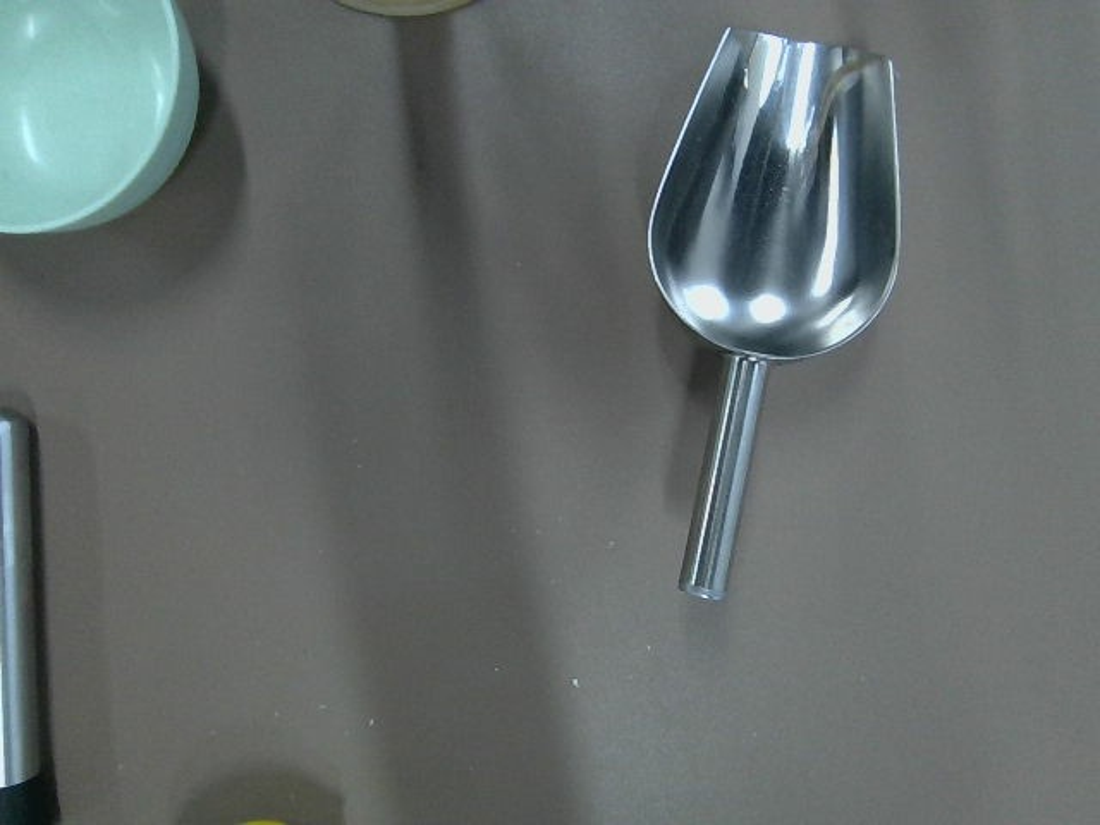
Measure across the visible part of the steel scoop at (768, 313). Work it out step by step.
True span: about 7.7 cm
Opposite edges: (674, 313), (879, 313)
Apparent span = 879 - 674 = 205 px
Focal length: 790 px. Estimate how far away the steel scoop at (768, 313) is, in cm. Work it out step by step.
Depth = focal length * true span / apparent span = 790 * 7.7 / 205 = 29.7 cm
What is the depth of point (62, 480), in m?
0.377
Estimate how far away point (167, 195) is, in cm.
36.9
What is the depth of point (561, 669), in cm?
36.1
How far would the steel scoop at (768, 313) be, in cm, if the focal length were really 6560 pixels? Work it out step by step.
Depth = focal length * true span / apparent span = 6560 * 7.7 / 205 = 246.4 cm
